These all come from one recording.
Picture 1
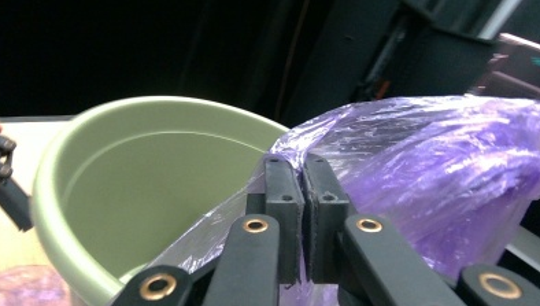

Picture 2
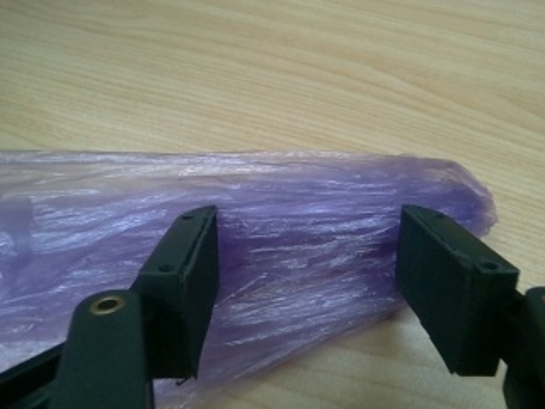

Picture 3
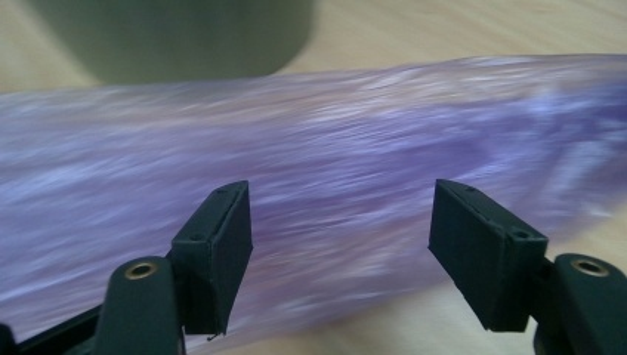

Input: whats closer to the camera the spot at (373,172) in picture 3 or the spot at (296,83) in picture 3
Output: spot at (373,172) in picture 3
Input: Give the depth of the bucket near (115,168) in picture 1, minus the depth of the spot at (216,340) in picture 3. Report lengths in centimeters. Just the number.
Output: 11
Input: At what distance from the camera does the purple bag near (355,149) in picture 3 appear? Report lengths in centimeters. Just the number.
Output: 17
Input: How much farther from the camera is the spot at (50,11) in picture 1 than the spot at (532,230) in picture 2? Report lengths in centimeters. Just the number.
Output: 102
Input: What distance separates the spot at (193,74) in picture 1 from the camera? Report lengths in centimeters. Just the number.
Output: 158
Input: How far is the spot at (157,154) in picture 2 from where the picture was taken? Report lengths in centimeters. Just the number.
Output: 14
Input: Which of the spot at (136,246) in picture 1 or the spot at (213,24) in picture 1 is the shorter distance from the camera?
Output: spot at (136,246) in picture 1
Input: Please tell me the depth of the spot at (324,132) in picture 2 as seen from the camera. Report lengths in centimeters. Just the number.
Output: 16
